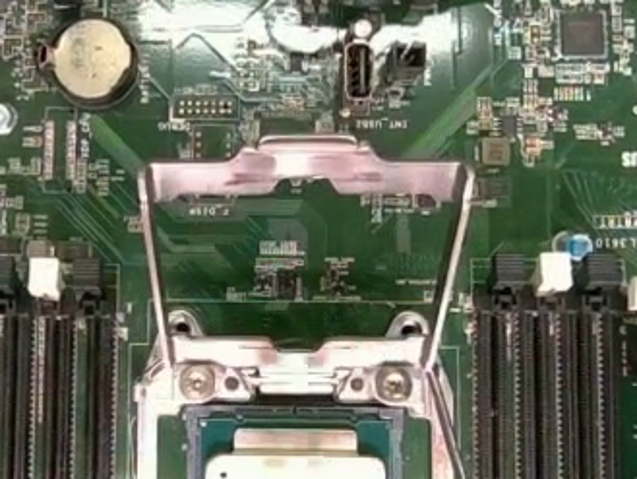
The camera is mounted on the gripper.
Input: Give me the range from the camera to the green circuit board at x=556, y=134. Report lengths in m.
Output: 0.196 m
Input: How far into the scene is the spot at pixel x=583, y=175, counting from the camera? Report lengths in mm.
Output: 196 mm
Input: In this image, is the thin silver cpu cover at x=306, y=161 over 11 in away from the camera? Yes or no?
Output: no
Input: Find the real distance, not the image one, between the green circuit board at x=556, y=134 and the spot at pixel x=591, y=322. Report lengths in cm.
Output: 4.7 cm
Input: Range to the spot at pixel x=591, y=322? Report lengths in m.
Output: 0.188 m
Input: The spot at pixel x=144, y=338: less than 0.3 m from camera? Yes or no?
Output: yes
